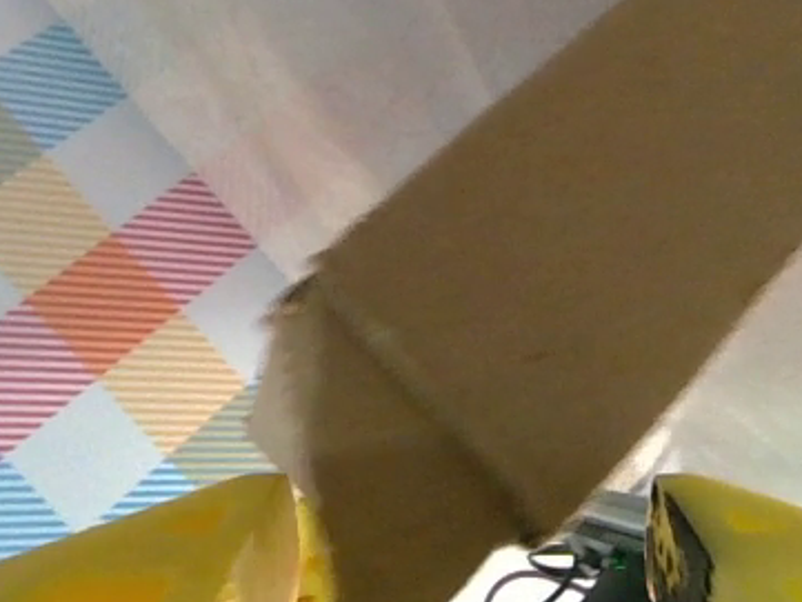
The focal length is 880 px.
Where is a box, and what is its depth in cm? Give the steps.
Pixel: (474, 354)
Edge pixels: (528, 79), (744, 309)
Apparent size = sqrt((744 - 528)^2 + (309 - 79)^2) = 316 px
True size ≈ 4.0 cm
Depth = focal length * true size / apparent size = 880 * 4.0 / 316 = 11.1 cm
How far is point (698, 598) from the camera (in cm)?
7.2
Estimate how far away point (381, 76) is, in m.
0.369
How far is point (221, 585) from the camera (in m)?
0.068
